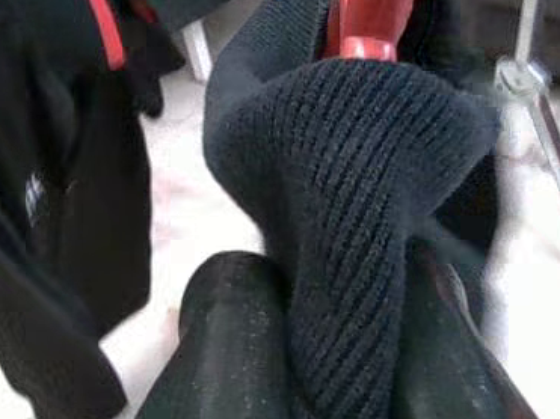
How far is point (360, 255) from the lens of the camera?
0.213ft

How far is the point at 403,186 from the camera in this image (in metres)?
0.069

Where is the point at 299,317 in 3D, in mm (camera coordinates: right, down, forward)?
(2, 12, 65)

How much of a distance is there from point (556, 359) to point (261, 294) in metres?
0.897

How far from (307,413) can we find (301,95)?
0.035 meters

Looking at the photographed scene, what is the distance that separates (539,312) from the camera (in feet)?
2.960

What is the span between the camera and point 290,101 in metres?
0.070

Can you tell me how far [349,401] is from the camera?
0.061 meters

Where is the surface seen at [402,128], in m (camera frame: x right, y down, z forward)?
(0.014, -0.009, 0.069)

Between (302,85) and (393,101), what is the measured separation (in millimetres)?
10

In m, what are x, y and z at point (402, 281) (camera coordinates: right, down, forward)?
(0.013, 0.008, 0.065)

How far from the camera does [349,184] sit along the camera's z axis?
0.067 metres

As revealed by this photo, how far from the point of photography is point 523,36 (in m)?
0.840

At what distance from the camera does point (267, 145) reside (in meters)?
0.075

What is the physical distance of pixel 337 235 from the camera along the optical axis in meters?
0.066
